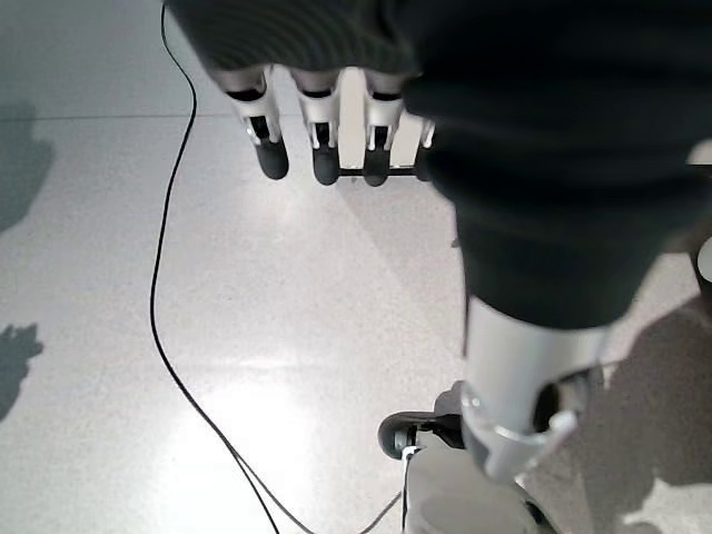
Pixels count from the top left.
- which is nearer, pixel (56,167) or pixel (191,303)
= pixel (191,303)
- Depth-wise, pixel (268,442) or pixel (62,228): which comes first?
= pixel (268,442)
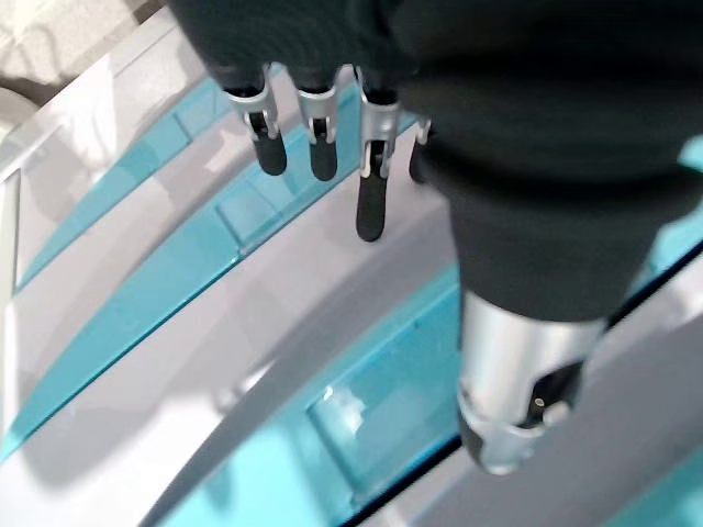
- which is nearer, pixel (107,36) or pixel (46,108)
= pixel (46,108)
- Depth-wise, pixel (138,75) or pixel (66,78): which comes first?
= pixel (138,75)
